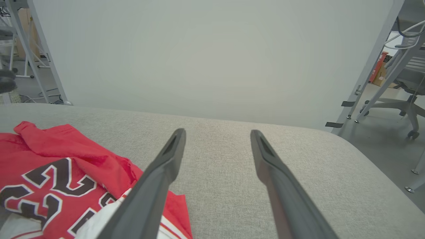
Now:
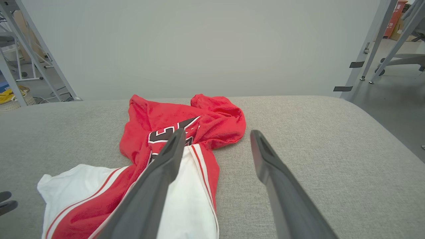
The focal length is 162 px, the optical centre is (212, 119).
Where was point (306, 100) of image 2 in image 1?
[303, 132]
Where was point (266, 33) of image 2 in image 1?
[267, 65]
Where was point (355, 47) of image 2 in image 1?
[347, 87]
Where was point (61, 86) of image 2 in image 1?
[52, 87]
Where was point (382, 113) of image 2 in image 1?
[367, 151]
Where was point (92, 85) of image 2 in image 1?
[87, 91]
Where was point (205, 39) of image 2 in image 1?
[209, 62]
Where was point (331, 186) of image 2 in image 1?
[333, 224]
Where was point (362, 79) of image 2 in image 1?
[348, 117]
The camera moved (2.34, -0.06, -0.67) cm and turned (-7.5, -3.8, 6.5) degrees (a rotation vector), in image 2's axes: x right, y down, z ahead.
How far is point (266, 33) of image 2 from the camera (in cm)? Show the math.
Same point in image 1: (267, 65)
Lens distortion: small
Corrected for the turn = (267, 65) rotated by (7.5, 3.8, -6.5) degrees = (275, 31)
Shift in x = 275 - 266 = 9 px, too small to triangulate
Estimated depth ≈ 51.5 cm
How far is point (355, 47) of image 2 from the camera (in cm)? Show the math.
Same point in image 1: (347, 87)
Lens distortion: too large to triangulate
Estimated depth ≈ 51.0 cm
